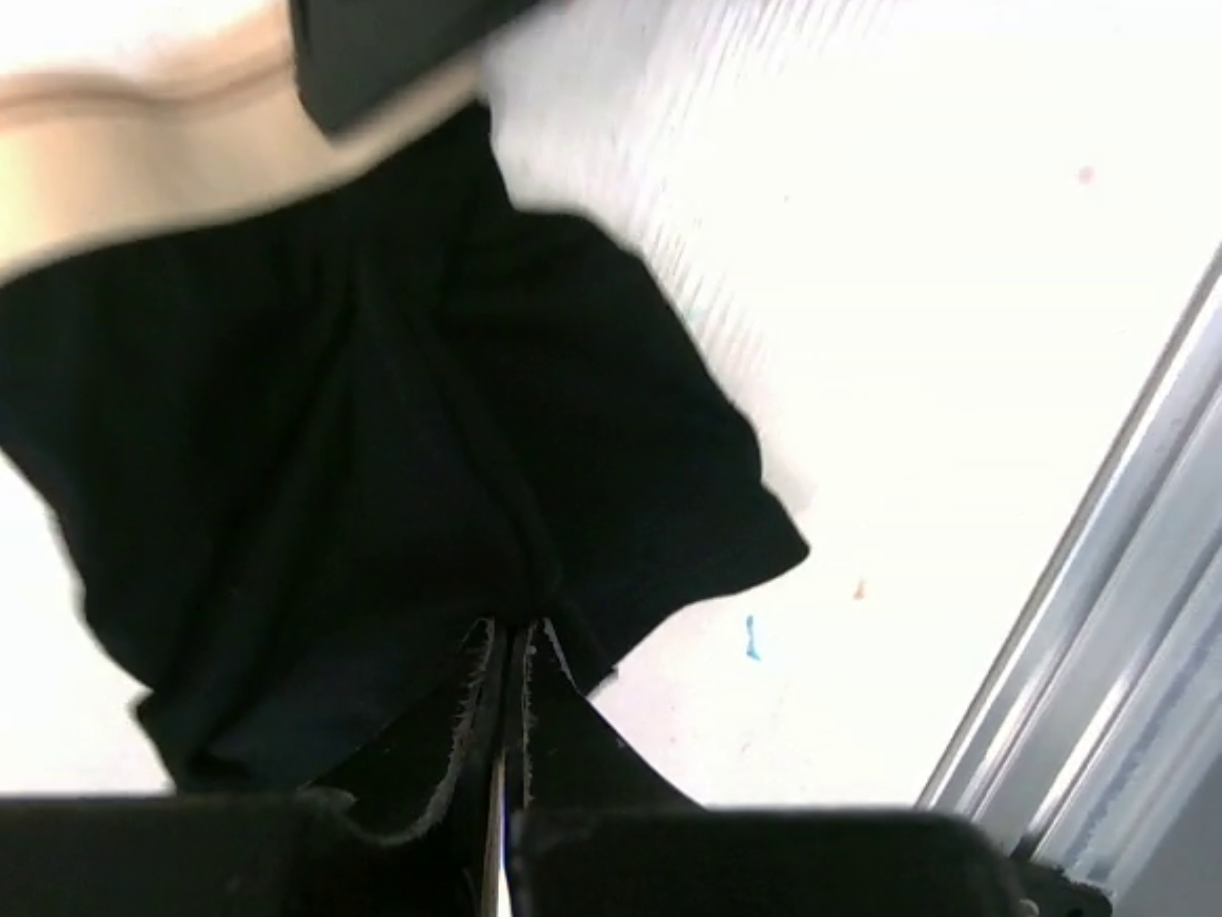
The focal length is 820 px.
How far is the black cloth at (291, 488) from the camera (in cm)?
20.8
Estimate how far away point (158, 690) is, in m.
0.221
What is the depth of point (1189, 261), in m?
0.231
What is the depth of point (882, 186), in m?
0.218
